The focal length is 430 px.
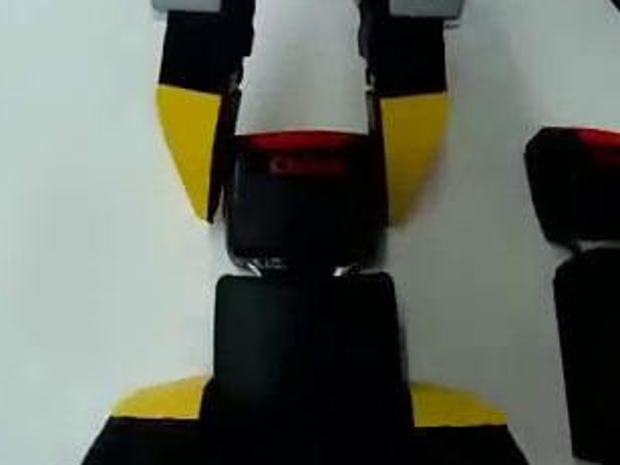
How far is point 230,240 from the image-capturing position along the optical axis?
0.426 feet

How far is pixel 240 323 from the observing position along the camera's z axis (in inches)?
4.48

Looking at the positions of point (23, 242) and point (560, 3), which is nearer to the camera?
point (23, 242)

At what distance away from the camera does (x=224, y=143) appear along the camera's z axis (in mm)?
136

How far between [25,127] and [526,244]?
228 mm

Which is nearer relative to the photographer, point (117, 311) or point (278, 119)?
point (117, 311)

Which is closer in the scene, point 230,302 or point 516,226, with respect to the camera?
point 230,302

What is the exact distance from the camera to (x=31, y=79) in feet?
0.594

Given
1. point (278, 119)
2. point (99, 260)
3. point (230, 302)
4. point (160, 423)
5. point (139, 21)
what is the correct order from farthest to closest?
point (139, 21) → point (278, 119) → point (99, 260) → point (230, 302) → point (160, 423)

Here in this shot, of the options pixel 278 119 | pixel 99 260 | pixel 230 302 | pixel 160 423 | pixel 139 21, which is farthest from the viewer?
pixel 139 21

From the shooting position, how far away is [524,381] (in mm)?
128

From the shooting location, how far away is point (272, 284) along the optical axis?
11.7cm

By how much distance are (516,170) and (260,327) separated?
0.123 m

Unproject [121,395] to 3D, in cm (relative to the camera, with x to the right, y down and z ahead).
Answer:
(-6.1, 5.5, 12.4)

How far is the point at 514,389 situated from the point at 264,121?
140 mm

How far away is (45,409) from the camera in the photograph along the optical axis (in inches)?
4.67

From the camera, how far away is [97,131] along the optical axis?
0.548 feet

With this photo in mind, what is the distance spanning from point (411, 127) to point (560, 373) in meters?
0.103

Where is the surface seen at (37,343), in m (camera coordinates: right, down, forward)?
(-0.098, 0.043, 0.128)

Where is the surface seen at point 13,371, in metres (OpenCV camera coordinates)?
(-0.107, 0.055, 0.123)

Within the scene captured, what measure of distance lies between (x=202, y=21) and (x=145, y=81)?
3.21 inches

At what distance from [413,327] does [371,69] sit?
0.275 feet

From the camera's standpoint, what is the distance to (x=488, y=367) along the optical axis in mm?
131
